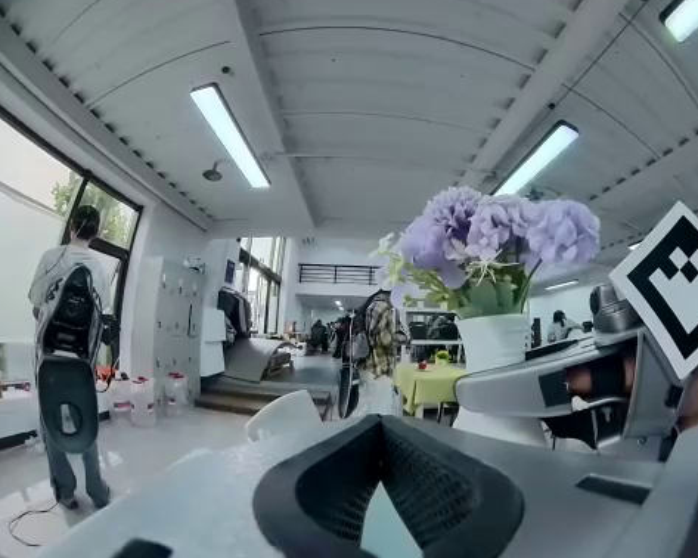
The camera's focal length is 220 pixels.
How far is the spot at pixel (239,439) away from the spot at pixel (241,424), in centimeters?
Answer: around 37.1 cm
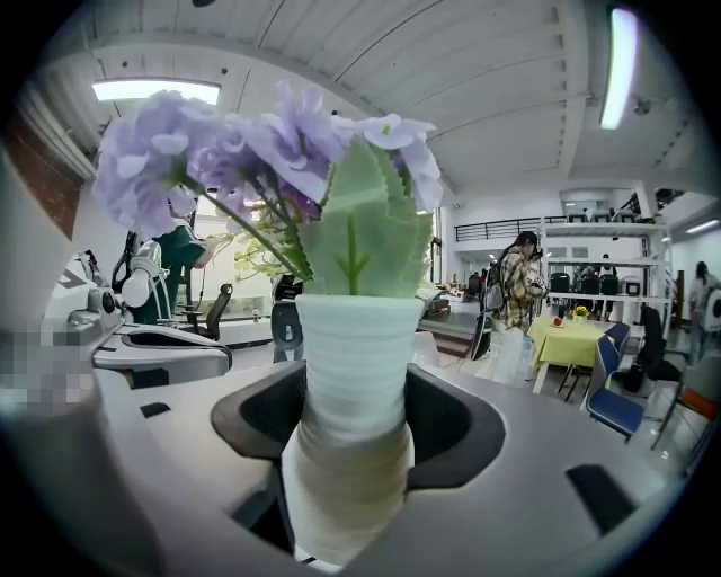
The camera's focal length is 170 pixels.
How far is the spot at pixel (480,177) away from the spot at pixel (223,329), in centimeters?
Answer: around 470.4 cm
